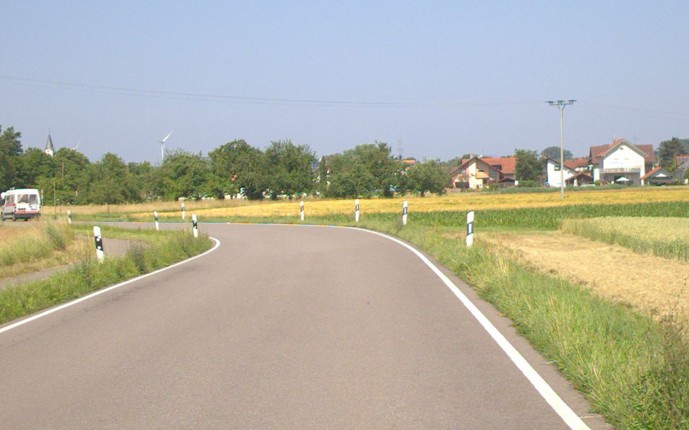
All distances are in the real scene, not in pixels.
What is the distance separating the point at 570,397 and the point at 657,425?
277 cm

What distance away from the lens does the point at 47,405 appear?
12961 millimetres

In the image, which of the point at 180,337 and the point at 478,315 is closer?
the point at 180,337

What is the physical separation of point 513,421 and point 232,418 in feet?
6.02

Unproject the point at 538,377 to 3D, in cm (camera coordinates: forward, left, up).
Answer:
(1445, -155, -129)

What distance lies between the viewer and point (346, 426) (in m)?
11.6

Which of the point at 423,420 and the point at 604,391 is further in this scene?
the point at 604,391

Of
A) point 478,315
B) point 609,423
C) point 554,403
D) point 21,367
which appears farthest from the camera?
point 478,315

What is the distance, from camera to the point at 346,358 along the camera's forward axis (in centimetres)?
1594

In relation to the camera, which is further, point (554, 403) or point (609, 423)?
point (554, 403)

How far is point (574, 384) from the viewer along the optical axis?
14.0m

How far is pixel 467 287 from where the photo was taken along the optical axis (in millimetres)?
26714

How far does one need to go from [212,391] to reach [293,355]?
2.99 meters

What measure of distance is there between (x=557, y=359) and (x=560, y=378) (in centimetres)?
146

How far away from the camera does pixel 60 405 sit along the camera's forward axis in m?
13.1

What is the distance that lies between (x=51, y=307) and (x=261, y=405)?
12.7 m

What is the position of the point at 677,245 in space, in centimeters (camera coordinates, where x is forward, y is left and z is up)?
(5151, -953, -87)

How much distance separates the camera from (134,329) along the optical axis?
20.1m

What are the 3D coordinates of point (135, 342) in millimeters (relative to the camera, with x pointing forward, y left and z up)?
(18336, 2123, -1282)

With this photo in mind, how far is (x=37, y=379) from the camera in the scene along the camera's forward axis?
15179 mm

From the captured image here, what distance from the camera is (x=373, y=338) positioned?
18.2 metres

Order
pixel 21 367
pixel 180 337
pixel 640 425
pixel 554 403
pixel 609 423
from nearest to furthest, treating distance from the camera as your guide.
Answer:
pixel 640 425 < pixel 609 423 < pixel 554 403 < pixel 21 367 < pixel 180 337

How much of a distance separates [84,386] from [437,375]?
9.30ft
